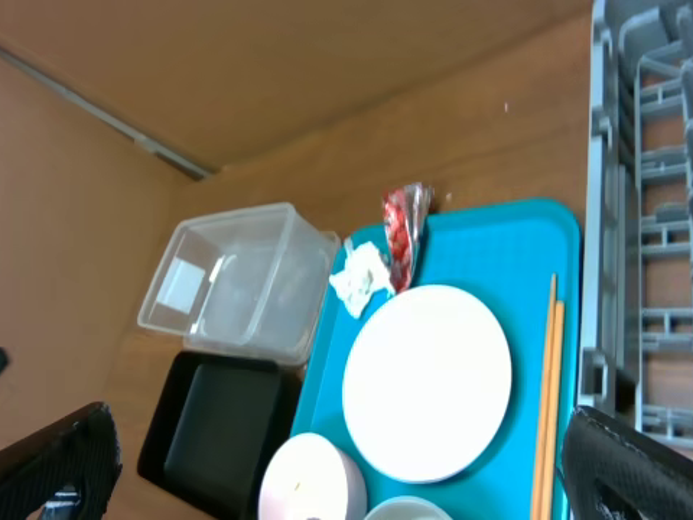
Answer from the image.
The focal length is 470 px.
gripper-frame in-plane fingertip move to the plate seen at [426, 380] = 9 cm right, 23 cm down
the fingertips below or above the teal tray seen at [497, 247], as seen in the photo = below
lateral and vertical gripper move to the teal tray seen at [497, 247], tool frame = 16 cm right, 12 cm down
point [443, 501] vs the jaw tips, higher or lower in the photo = lower
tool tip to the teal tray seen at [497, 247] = 42 cm
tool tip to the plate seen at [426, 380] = 39 cm
